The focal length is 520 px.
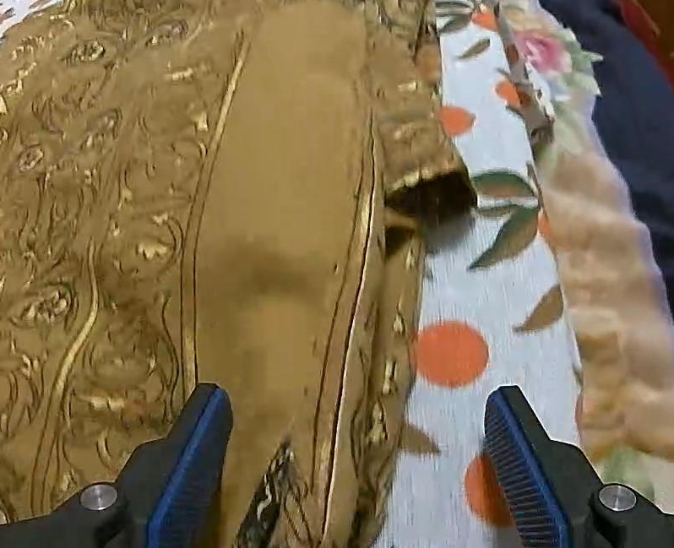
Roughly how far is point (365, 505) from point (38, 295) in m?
0.12

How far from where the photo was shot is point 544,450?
0.09 m

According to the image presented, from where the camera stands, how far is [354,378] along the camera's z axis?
0.12 m

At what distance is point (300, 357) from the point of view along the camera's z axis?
0.13 metres

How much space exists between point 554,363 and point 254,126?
0.12 meters

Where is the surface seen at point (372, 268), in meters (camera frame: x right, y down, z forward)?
(0.010, -0.002, 0.140)

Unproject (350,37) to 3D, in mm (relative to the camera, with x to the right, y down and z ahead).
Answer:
(5, -96, 199)

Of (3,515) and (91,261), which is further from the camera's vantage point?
(91,261)

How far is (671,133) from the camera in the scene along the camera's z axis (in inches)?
22.42

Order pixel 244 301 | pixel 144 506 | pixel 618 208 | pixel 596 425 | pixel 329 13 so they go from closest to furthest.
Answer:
1. pixel 144 506
2. pixel 244 301
3. pixel 329 13
4. pixel 596 425
5. pixel 618 208

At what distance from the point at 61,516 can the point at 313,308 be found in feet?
0.26

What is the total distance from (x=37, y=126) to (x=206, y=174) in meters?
0.10

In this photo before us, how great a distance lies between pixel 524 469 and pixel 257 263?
0.09 meters

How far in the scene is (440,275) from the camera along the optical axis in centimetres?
16.0

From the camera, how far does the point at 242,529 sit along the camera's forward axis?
0.10 meters

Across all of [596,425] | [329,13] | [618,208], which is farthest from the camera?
[618,208]

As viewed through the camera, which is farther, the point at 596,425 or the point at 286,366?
the point at 596,425

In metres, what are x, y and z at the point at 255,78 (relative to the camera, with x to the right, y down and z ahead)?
(-0.030, -0.070, 0.179)

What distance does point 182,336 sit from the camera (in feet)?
0.44

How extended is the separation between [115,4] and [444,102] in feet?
0.62

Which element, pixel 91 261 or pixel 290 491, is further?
pixel 91 261

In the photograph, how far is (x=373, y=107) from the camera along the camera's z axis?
0.18 metres

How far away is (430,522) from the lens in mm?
117
